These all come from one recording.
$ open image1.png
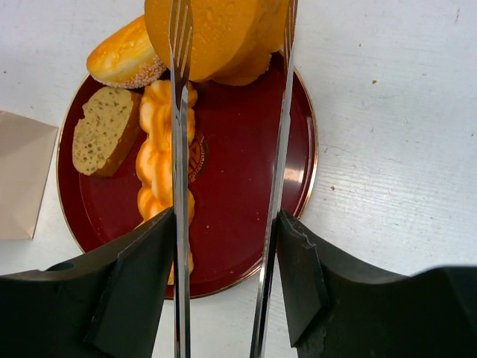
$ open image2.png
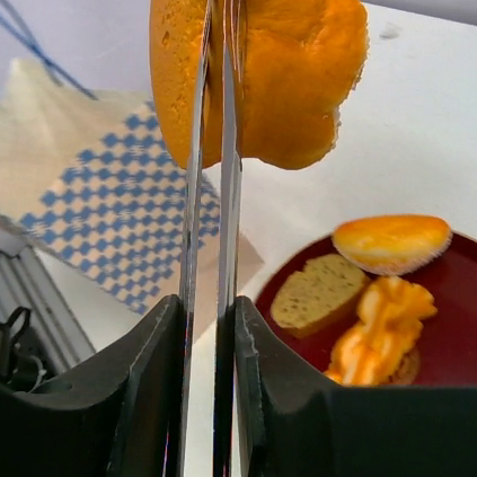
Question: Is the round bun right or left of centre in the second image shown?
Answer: right

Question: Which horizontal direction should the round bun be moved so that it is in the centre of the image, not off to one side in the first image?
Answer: right

